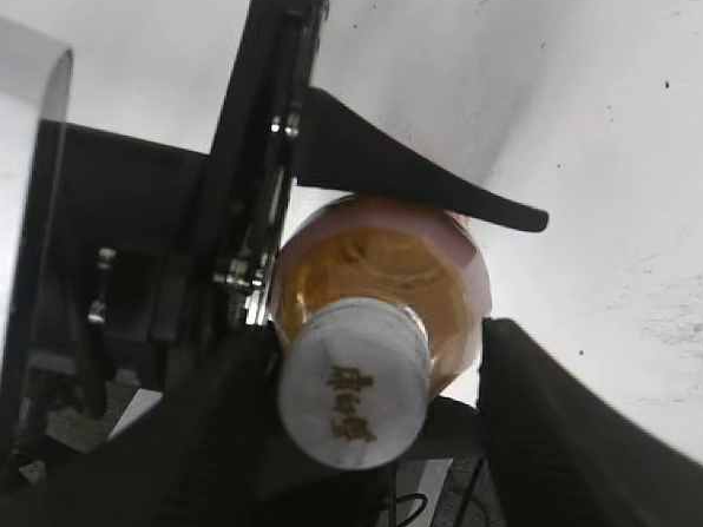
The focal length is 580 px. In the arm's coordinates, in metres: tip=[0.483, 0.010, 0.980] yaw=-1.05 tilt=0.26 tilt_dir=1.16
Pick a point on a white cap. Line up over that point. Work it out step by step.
White cap: pixel (355, 374)
Going straight down, the gripper lands at: (374, 365)
Gap right in the picture ≈ -0.002 m
Gap up in the picture ≈ 0.005 m
Picture right, in the arm's axes = (cos(yaw), sin(yaw)) = (cos(-1.05), sin(-1.05)) = (0.498, -0.867)
Picture up, in the arm's axes = (-sin(yaw), cos(yaw)) = (0.867, 0.498)
Move = gap right × picture right + gap up × picture up = -0.002 × (0.498, -0.867) + 0.005 × (0.867, 0.498) = (0.003, 0.004) m
Target = tip + move = (0.483, 0.010) + (0.003, 0.004) = (0.486, 0.014) m
Length of the move = √(0.003² + 0.004²) = 0.005 m
Lined up before the move (within 0.02 m)? 0.005 < 0.02, so yes
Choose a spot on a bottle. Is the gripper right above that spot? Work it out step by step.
Bottle: pixel (381, 285)
Going straight down, the gripper lands at: (374, 365)
Gap right in the picture ≈ -0.001 m
Gap up in the picture ≈ 0.011 m
Picture right, in the arm's axes = (cos(yaw), sin(yaw)) = (cos(-1.05), sin(-1.05)) = (0.498, -0.867)
Picture up, in the arm's axes = (-sin(yaw), cos(yaw)) = (0.867, 0.498)
Move = gap right × picture right + gap up × picture up = -0.001 × (0.498, -0.867) + 0.011 × (0.867, 0.498) = (0.009, 0.006) m
Target = tip + move = (0.483, 0.010) + (0.009, 0.006) = (0.492, 0.016) m
Length of the move = √(0.009² + 0.006²) = 0.011 m
Lined up (within 0.02 m)? 0.011 < 0.02, so yes
